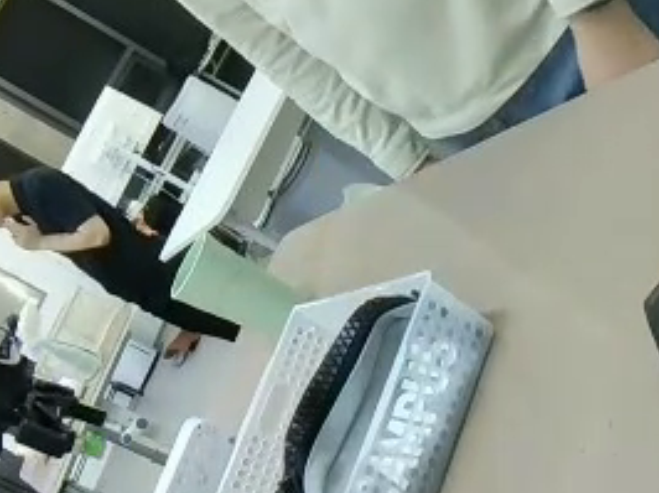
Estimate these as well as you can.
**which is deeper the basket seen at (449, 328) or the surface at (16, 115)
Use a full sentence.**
Ranking the basket seen at (449, 328) and the surface at (16, 115) by depth, the farther comes out as the surface at (16, 115).

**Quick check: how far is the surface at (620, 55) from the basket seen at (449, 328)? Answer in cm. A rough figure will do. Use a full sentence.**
A straight line from the surface at (620, 55) to the basket seen at (449, 328) would be 28cm long.

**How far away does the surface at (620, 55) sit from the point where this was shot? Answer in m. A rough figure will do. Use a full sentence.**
The surface at (620, 55) lies at roughly 0.72m from the camera.

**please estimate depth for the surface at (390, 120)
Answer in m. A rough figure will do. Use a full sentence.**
The surface at (390, 120) is at a depth of 1.00m.

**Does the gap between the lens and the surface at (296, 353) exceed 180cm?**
No

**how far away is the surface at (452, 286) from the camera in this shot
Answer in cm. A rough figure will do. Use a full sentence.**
From the viewpoint of this photo, the surface at (452, 286) is 80cm away.

